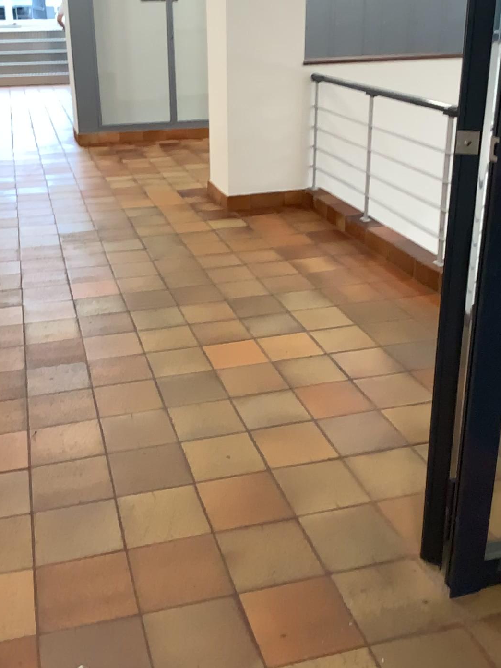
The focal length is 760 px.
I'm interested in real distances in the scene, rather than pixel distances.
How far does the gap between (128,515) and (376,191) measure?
9.38ft

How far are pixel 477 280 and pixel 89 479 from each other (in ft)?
4.66

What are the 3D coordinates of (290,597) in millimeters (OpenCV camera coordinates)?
(102, 678, 2030)

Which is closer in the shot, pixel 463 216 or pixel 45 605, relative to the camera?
pixel 463 216

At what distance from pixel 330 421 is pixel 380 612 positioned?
0.93 m

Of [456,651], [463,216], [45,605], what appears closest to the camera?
[463,216]

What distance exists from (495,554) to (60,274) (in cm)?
296

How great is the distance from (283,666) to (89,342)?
1.97m

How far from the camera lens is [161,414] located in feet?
9.49

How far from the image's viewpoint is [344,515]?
2.34 m

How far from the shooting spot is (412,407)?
116 inches

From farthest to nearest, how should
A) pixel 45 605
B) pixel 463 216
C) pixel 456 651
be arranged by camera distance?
pixel 45 605 > pixel 456 651 > pixel 463 216

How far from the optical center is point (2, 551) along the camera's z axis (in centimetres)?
219

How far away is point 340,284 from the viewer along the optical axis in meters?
4.12

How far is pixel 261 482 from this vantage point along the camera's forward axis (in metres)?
2.49

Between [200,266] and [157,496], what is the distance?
85.3 inches

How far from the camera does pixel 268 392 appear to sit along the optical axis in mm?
3041

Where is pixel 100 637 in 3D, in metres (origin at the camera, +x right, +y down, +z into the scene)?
(-0.37, 0.74, 1.91)

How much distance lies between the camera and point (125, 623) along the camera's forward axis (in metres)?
1.95

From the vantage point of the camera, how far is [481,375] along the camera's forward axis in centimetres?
183

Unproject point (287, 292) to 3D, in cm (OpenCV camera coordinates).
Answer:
(19, -22, 403)

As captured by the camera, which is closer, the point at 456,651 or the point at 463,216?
the point at 463,216
